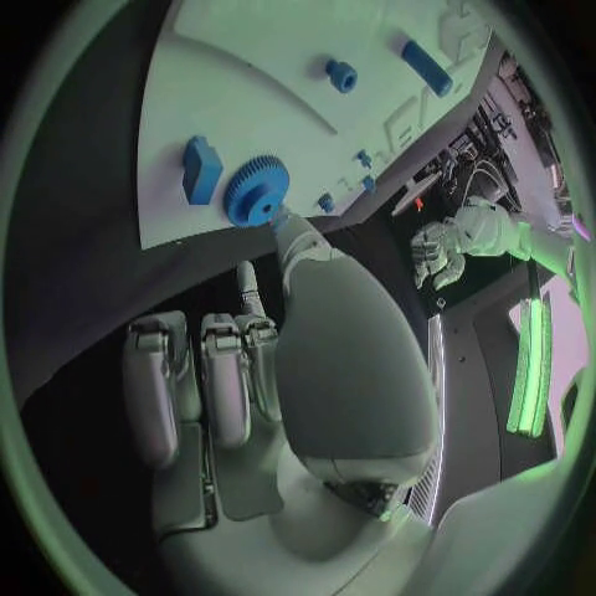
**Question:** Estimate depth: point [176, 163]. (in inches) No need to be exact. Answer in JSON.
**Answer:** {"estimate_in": 3}

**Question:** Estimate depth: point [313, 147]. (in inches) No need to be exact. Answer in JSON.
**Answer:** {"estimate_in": 5}

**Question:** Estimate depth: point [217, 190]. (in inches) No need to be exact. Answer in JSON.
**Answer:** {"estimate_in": 4}

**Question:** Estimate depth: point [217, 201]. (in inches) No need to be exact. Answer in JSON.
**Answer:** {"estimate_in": 5}

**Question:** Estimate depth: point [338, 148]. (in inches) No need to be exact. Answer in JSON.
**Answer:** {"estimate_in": 6}

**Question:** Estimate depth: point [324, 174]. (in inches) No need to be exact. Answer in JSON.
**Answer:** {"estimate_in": 7}

